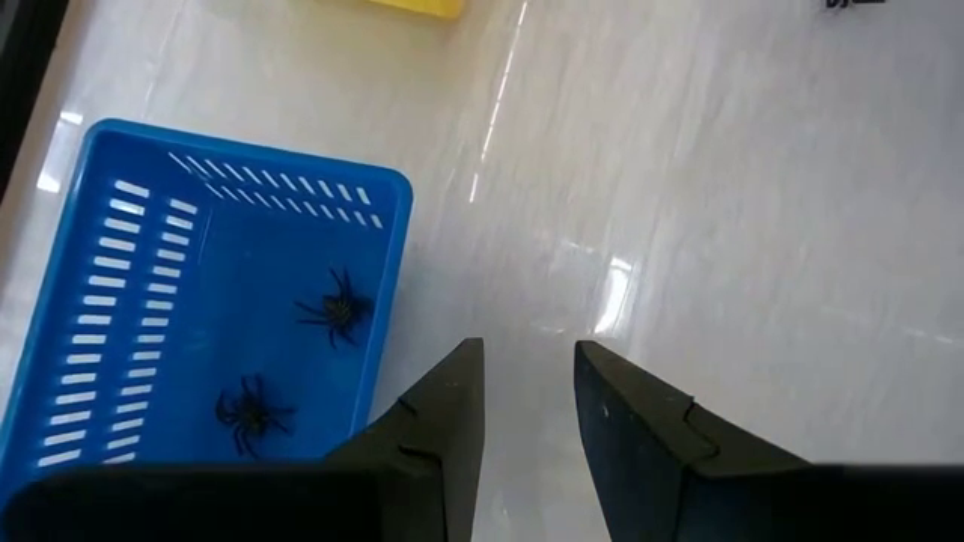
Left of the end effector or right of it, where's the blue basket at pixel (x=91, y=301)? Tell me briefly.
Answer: Confirmed: left.
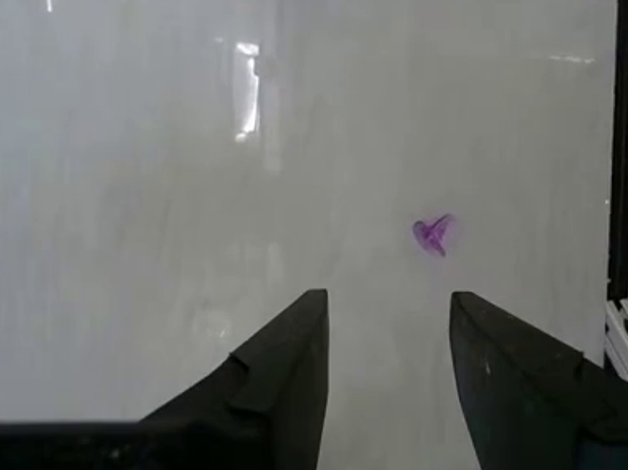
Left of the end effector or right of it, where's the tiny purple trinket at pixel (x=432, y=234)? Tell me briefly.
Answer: Confirmed: right.
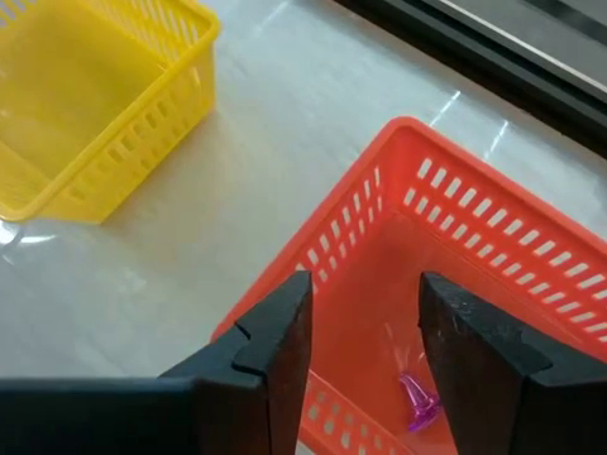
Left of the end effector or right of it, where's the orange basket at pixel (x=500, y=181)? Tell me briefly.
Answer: Confirmed: right.
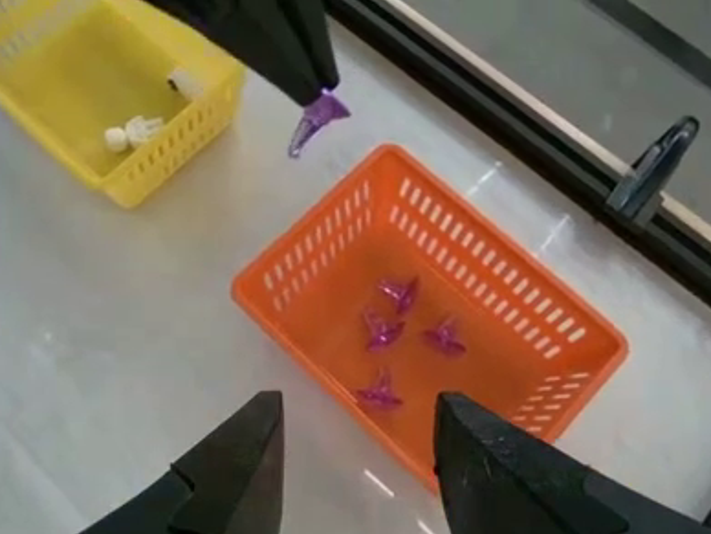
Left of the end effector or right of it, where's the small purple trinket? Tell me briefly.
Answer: Confirmed: left.
